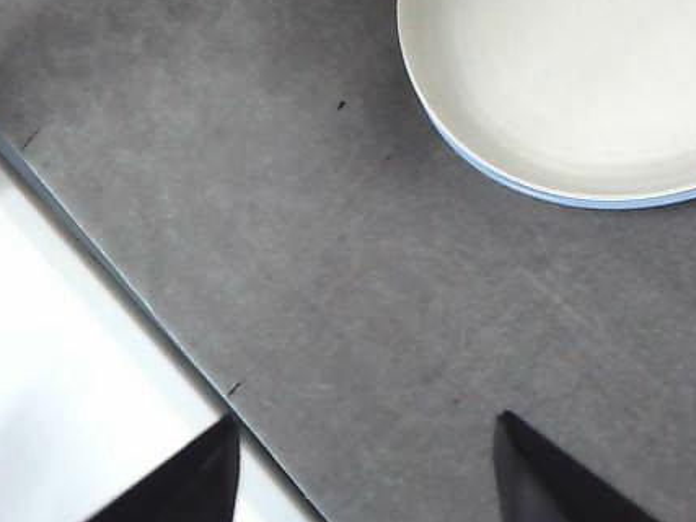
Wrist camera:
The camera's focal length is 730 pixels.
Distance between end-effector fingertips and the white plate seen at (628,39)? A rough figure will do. About 28cm.
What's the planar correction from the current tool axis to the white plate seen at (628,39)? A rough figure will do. Right 12cm and up 4cm.
